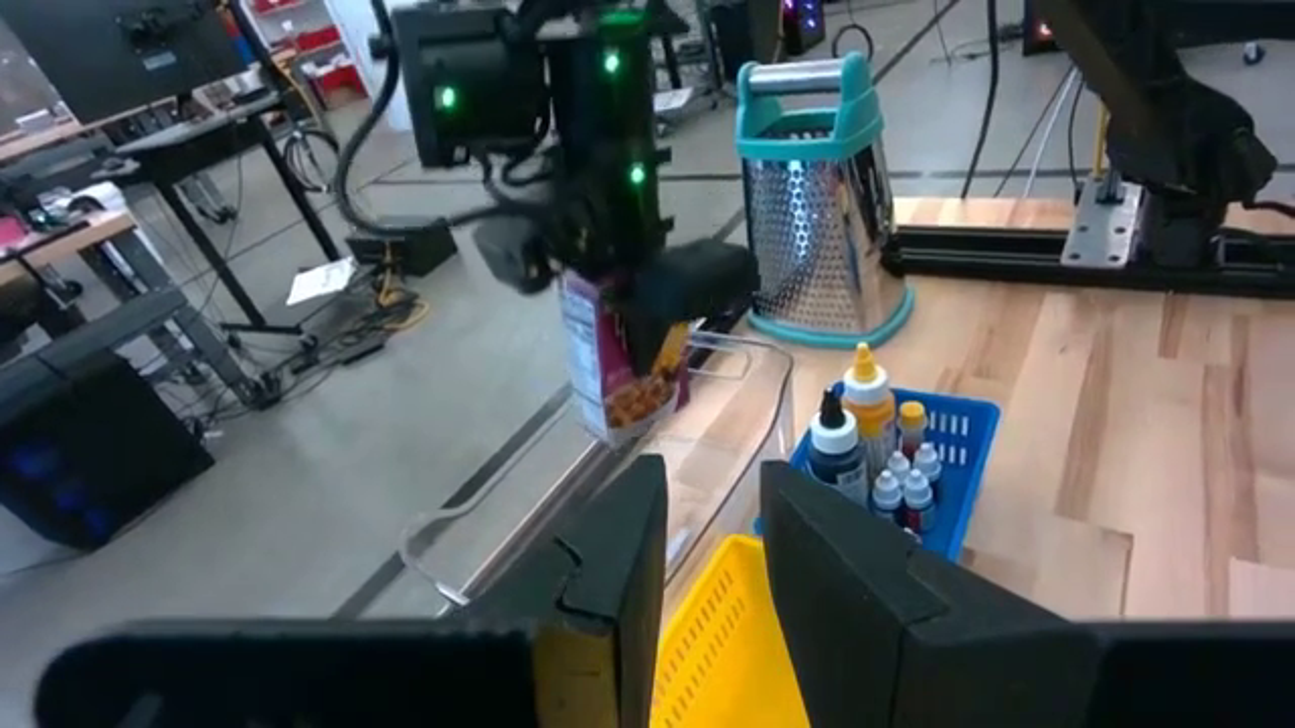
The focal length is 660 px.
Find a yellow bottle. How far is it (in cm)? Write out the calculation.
Pixel: (871, 397)
Endpoints: (855, 358), (886, 459)
Apparent size = sqrt((886 - 855)**2 + (459 - 358)**2) = 106 px
Physical size ~ 7.2 cm
Distance from the camera = focal length * physical size / apparent size = 660 * 7.2 / 106 = 44.8 cm
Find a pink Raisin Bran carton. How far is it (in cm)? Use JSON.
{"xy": [622, 401], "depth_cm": 43.1}
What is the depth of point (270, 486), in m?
2.17
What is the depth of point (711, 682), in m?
0.38
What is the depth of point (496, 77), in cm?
32.0
